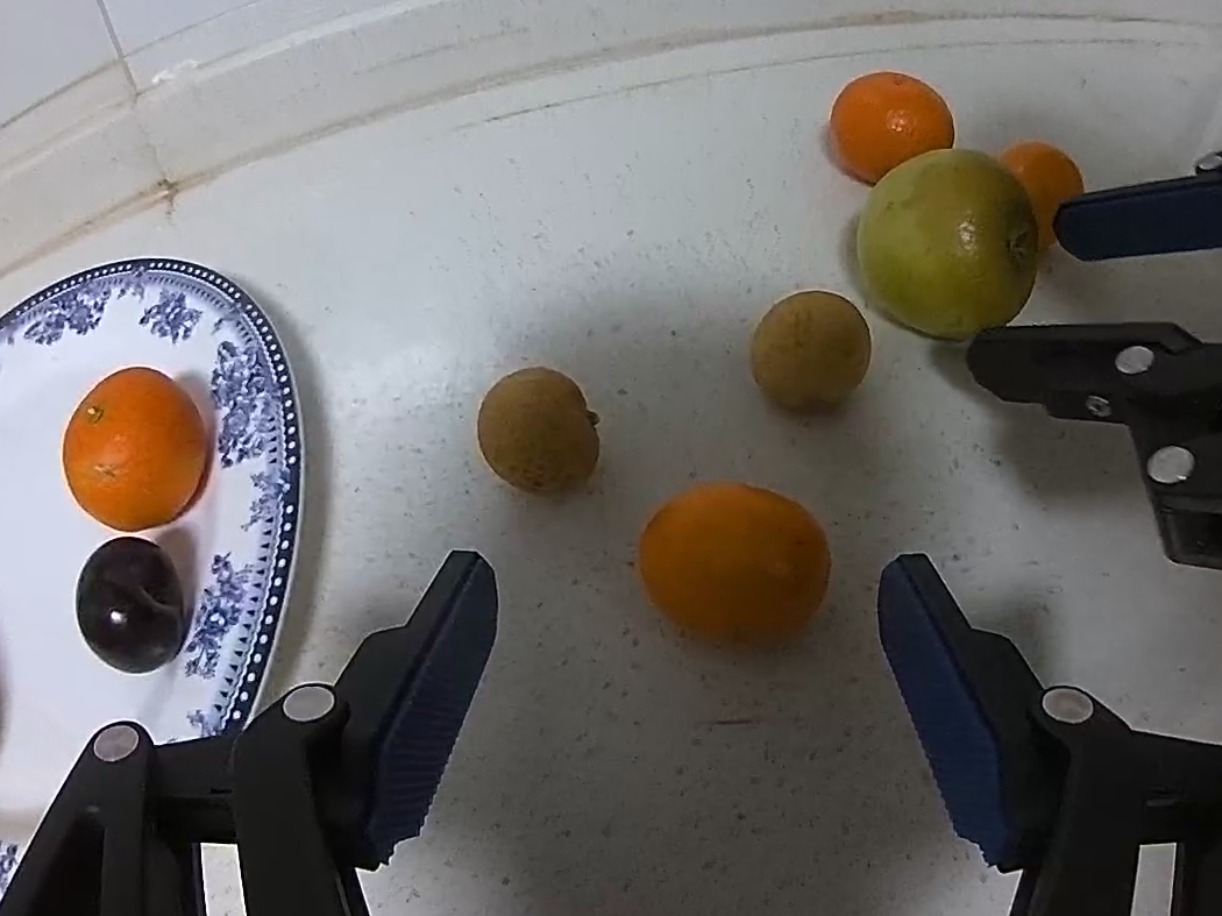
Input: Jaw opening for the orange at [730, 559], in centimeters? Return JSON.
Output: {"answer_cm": 3.5}
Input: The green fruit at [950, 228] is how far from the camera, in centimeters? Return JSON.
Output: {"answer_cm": 15.5}
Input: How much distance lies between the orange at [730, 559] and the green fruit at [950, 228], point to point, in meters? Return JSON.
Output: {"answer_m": 0.091}
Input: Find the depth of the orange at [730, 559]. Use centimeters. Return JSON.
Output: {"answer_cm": 12.1}
